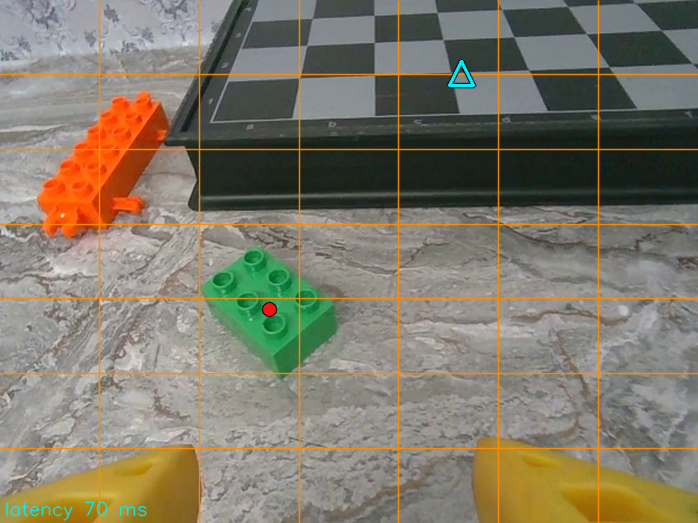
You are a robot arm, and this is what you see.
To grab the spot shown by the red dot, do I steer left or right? left
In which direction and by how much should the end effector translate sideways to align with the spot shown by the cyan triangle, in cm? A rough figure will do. 7cm to the right
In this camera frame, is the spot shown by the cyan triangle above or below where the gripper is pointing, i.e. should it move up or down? up
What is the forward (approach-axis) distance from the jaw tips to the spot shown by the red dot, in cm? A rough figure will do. about 9cm
